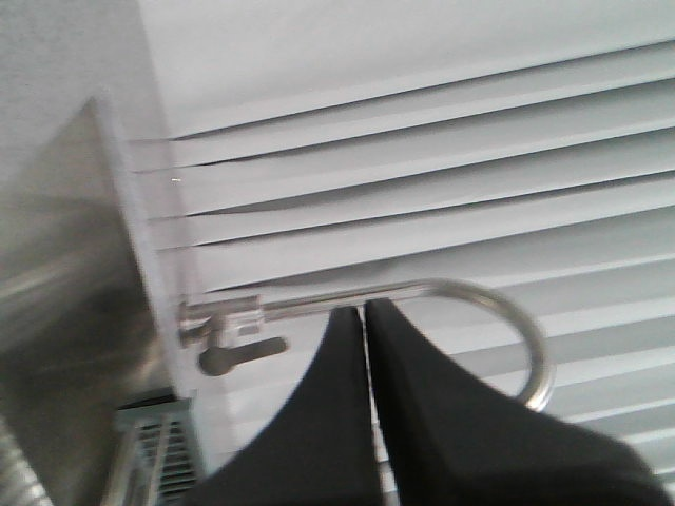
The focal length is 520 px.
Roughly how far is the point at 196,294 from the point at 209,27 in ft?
1.059

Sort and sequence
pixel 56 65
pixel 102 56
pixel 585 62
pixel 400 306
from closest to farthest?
pixel 56 65
pixel 102 56
pixel 585 62
pixel 400 306

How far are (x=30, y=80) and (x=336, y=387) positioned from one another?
1.164 ft

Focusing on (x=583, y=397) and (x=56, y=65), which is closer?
(x=56, y=65)

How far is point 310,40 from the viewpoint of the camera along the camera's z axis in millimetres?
597

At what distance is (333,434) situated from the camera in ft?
0.212

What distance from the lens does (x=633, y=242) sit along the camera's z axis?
2.416ft

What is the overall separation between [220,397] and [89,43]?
52.2cm

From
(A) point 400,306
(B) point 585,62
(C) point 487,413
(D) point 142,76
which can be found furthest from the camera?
(A) point 400,306

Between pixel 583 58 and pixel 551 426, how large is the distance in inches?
27.64

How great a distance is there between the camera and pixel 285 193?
2.254 feet

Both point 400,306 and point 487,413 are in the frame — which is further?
point 400,306

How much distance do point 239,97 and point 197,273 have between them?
0.242m

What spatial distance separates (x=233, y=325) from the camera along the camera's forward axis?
0.570 metres

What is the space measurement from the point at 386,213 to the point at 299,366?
0.323 meters

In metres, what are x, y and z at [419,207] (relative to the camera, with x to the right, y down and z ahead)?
(0.125, -0.030, 0.689)

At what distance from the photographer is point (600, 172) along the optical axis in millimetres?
692

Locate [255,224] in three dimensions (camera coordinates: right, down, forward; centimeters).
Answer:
(-9.4, -0.8, 70.5)

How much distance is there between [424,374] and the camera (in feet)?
0.265

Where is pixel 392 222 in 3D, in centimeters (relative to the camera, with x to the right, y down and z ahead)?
(9.1, -1.0, 69.9)

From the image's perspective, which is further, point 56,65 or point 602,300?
point 602,300

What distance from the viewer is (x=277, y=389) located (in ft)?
2.881

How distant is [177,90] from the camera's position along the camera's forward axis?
1.985 ft
